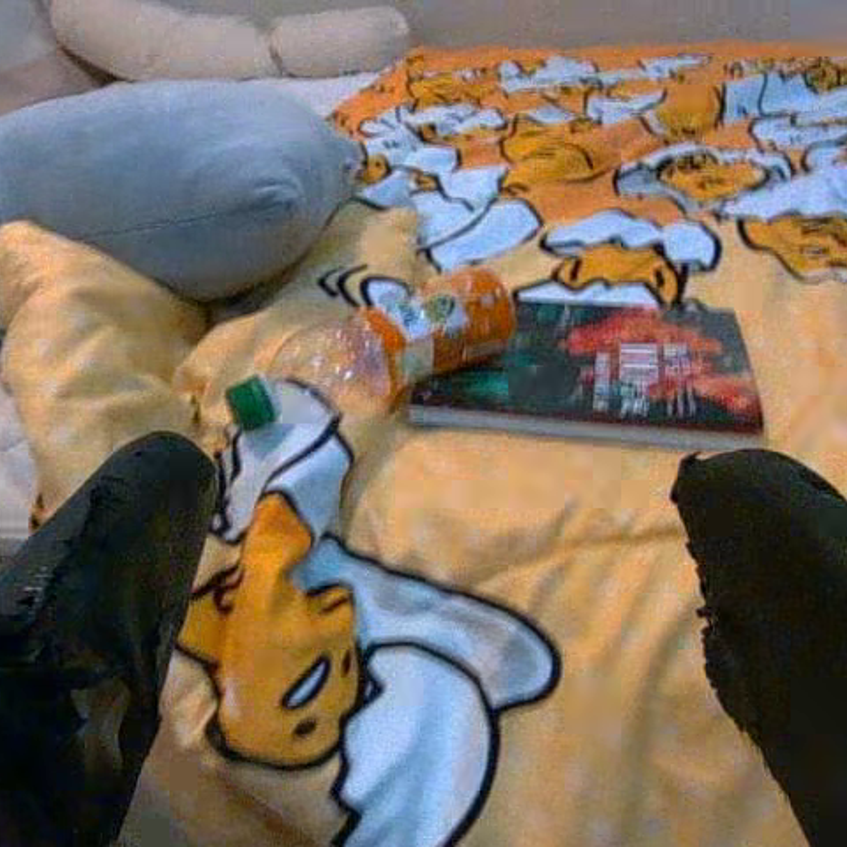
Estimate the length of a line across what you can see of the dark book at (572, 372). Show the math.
True span ~ 16.6 cm
Edges: (470, 367), (754, 381)
Span in pixels = sqrt((754 - 470)**2 + (381 - 367)**2) = 284 px
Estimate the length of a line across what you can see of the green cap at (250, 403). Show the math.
True span ~ 2.7 cm
Edges: (242, 381), (259, 425)
Span in pixels = sqrt((259 - 242)**2 + (425 - 381)**2) = 47 px
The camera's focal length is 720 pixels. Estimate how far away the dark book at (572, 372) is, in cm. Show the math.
Depth = focal length * true span / span in pixels = 720 * 16.6 / 284 = 42.1 cm
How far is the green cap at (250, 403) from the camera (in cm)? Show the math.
Depth = focal length * true span / span in pixels = 720 * 2.7 / 47 = 41.4 cm
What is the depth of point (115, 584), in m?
0.070
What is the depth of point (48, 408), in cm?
37.1
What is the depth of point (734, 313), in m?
0.485
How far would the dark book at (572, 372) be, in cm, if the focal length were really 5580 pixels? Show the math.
Depth = focal length * true span / span in pixels = 5580 * 16.6 / 284 = 326.2 cm
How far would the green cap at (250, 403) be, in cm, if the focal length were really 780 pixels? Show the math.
Depth = focal length * true span / span in pixels = 780 * 2.7 / 47 = 44.8 cm
